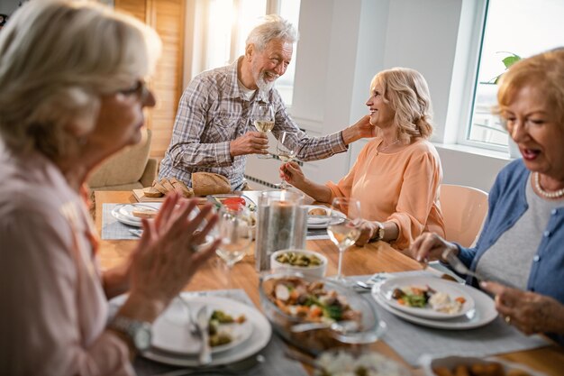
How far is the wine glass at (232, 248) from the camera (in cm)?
118.5
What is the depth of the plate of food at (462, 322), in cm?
118.9
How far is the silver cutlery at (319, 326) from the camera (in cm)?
96.5
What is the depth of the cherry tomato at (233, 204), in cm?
198.8
